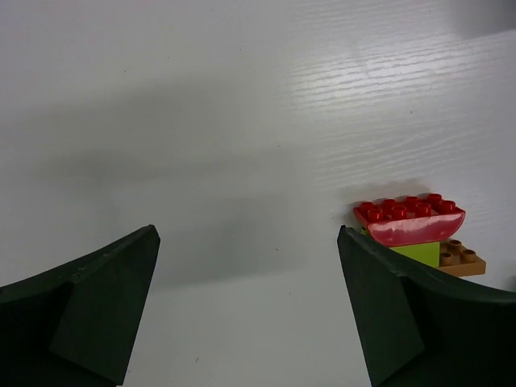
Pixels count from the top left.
Q: If someone blew on the orange-brown brick seen at [463, 261] from the side facing away from the middle of the photo, which way would it drift in the image, right or left?
A: Left.
Q: If the gripper must move toward the lime brick seen at [421, 253], should it shift right or left in the camera image?
A: Right.
Q: Would the NumPy slice img[:, img.shape[1] // 2:] include the orange-brown brick seen at [463, 261]?
A: Yes.
